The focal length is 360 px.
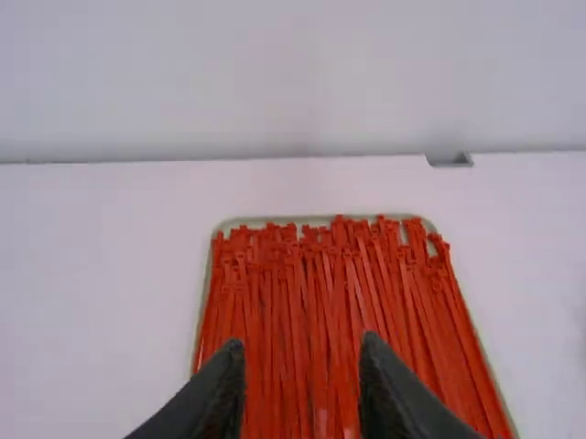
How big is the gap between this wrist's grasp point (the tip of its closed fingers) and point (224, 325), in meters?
0.25

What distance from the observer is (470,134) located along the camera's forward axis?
1.773ft

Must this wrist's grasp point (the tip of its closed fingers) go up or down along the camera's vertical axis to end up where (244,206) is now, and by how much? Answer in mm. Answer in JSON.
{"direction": "up", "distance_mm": 56}

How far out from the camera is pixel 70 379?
1.003 ft

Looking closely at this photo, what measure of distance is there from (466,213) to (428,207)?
0.05 meters

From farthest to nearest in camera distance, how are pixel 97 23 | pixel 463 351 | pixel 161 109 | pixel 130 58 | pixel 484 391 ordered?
1. pixel 161 109
2. pixel 130 58
3. pixel 97 23
4. pixel 463 351
5. pixel 484 391

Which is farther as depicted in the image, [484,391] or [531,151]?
[531,151]

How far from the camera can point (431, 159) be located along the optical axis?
21.95 inches

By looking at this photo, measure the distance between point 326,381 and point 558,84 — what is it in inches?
19.83

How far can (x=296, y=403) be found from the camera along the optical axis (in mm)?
287

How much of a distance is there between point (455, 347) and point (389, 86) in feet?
1.10

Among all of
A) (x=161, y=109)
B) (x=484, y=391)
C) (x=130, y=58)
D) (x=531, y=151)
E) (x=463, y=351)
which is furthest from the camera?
(x=531, y=151)

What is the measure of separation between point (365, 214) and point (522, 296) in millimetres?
187

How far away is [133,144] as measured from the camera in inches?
20.37

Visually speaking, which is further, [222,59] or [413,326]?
[222,59]

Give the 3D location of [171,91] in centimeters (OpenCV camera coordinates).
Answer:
(-16.9, -17.3, 46.6)

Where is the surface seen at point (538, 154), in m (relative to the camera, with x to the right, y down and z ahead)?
(0.366, -0.106, 0.545)

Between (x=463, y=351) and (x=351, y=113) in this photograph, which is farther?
(x=351, y=113)

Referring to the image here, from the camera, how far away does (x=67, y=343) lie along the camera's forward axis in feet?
1.07

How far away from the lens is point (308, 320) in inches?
13.14

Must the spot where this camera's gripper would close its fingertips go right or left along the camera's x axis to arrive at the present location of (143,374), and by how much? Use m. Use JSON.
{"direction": "left", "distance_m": 0.138}

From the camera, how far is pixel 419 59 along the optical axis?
455 mm

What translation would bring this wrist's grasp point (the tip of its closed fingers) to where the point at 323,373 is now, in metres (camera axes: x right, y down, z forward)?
(0.019, 0.093, 0.207)

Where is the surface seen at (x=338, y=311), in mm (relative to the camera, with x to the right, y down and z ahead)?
(35, 84, 339)

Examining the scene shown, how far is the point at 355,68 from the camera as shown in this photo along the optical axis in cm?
45.8

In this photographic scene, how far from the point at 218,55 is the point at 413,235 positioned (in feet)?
1.05

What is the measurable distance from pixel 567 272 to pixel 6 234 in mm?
643
